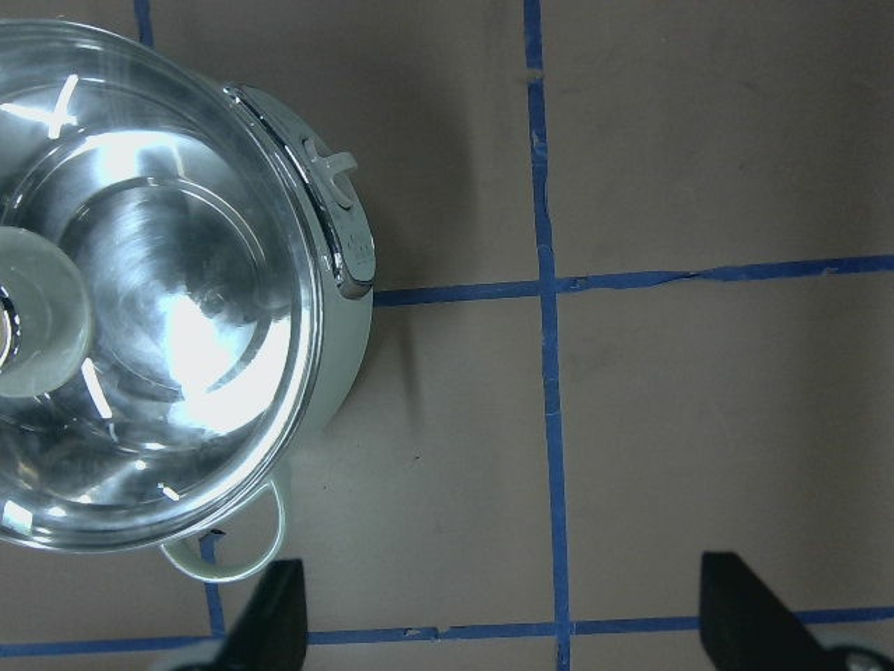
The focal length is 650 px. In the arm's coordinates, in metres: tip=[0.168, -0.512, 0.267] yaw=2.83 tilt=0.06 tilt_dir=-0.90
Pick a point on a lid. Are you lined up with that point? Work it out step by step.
Lid: at (159, 294)
Going straight down, the gripper lands at: (488, 390)
Error right in the picture ≈ -0.190 m
Error up in the picture ≈ 0.068 m
Picture right, in the arm's axes = (cos(yaw), sin(yaw)) = (cos(2.83), sin(2.83)) = (-0.952, 0.307)
Picture up, in the arm's axes = (-sin(yaw), cos(yaw)) = (-0.307, -0.952)
Move = error right * picture right + error up * picture up = -0.190 * (-0.952, 0.307) + 0.068 * (-0.307, -0.952) = (0.160, -0.123) m
New position = tip + move = (0.168, -0.512) + (0.160, -0.123) = (0.328, -0.635) m
Distance to move = sqrt(0.160^2 + (-0.123)^2) = 0.202 m
Lined up (within 0.02 m)? 0.202 >= 0.02, so no
